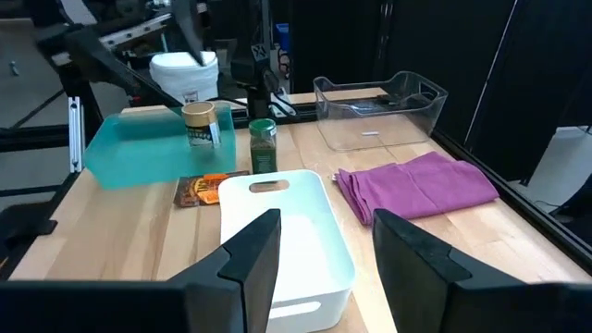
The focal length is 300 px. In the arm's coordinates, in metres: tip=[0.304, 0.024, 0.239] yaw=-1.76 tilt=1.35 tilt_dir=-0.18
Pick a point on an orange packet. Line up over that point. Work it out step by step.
Orange packet: pixel (199, 189)
Spot straight below the gripper: below the image
Error right in the image ~ -0.191 m
Error up in the image ~ 0.325 m
Image right, in the arm's axes = (cos(yaw), sin(yaw)) = (cos(-1.76), sin(-1.76)) = (-0.188, -0.982)
Image up, in the arm's axes = (-sin(yaw), cos(yaw)) = (0.982, -0.188)
Move = error right * image right + error up * image up = -0.191 * (-0.188, -0.982) + 0.325 * (0.982, -0.188) = (0.355, 0.126) m
New position = tip + move = (0.304, 0.024) + (0.355, 0.126) = (0.659, 0.150) m
Distance to move = sqrt(0.355**2 + 0.126**2) = 0.377 m
Lined up before the move (within 0.02 m)? 0.377 >= 0.02, so no
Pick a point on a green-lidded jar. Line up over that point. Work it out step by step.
Green-lidded jar: pixel (264, 142)
Spot straight below the gripper: below the image
Error right in the image ~ -0.074 m
Error up in the image ~ 0.348 m
Image right, in the arm's axes = (cos(yaw), sin(yaw)) = (cos(-1.76), sin(-1.76)) = (-0.188, -0.982)
Image up, in the arm's axes = (-sin(yaw), cos(yaw)) = (0.982, -0.188)
Move = error right * image right + error up * image up = -0.074 * (-0.188, -0.982) + 0.348 * (0.982, -0.188) = (0.356, 0.007) m
New position = tip + move = (0.304, 0.024) + (0.356, 0.007) = (0.660, 0.031) m
Distance to move = sqrt(0.356**2 + 0.007**2) = 0.356 m
Lined up before the move (within 0.02 m)? 0.356 >= 0.02, so no
